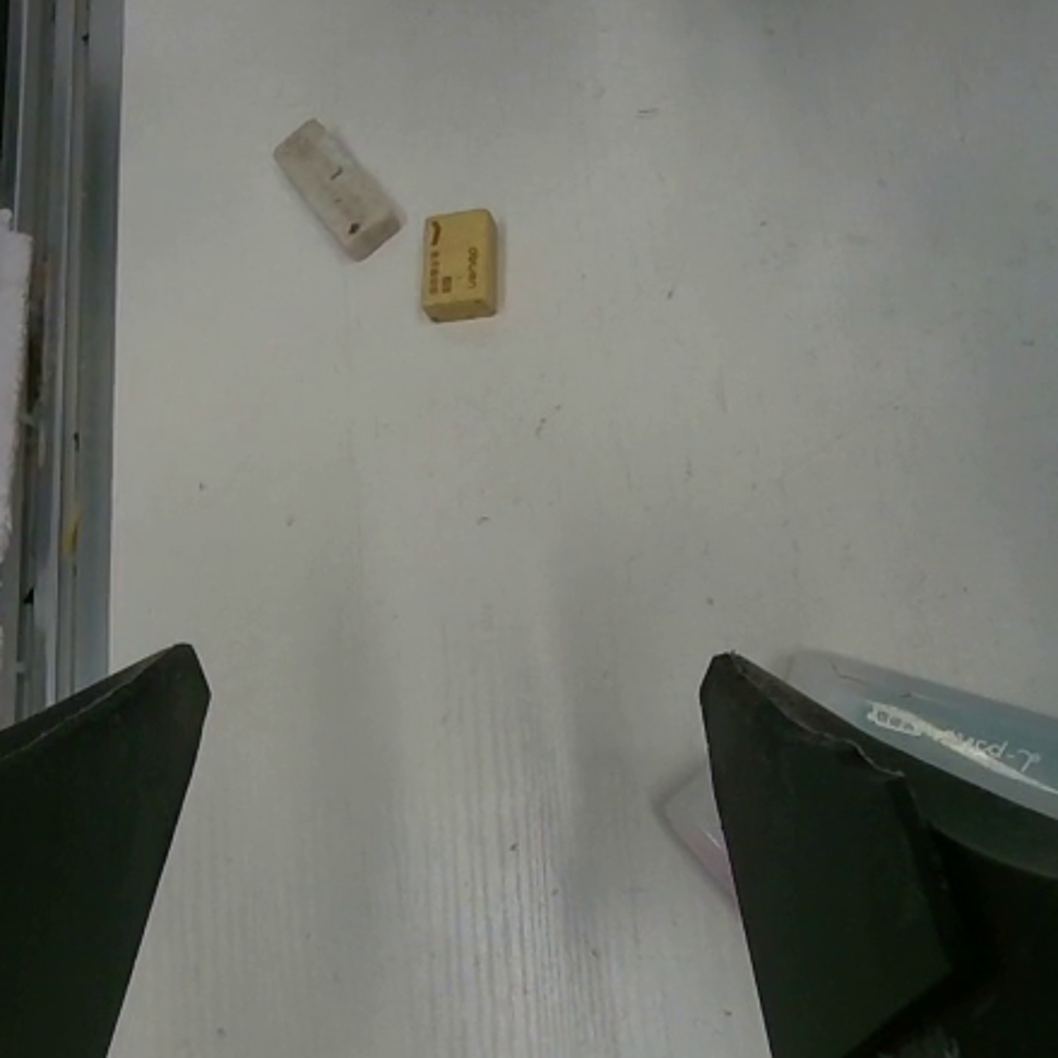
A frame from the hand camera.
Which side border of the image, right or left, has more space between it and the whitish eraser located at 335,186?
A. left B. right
B
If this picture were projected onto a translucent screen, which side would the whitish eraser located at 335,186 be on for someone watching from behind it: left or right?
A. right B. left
A
